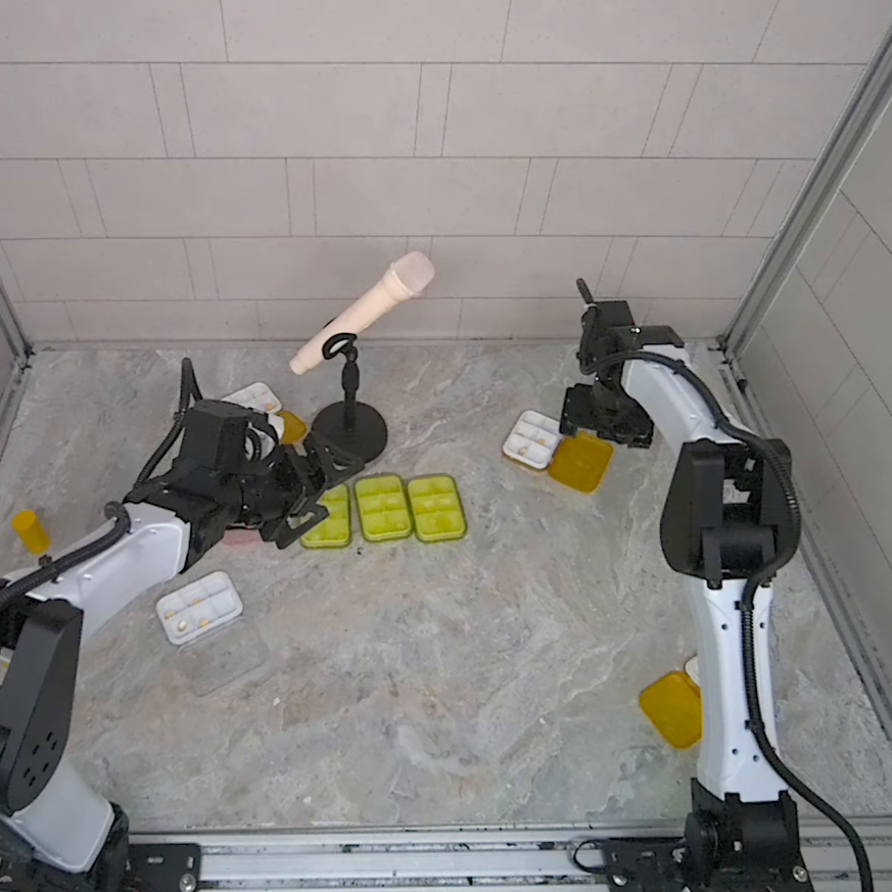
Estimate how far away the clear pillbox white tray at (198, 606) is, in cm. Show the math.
Physical size ~ 10.8 cm
Opposite edges: (156, 623), (241, 588)
Apparent size = sqrt((241 - 156)**2 + (623 - 588)**2) = 92 px
Focal length ~ 750 px
Depth = focal length * physical size / apparent size = 750 * 10.8 / 92 = 88.0 cm
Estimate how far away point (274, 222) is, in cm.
108.8
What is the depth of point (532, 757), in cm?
82.6
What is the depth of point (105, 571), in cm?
54.2
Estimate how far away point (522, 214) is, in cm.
108.7
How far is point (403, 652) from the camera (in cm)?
90.0
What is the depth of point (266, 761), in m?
0.820
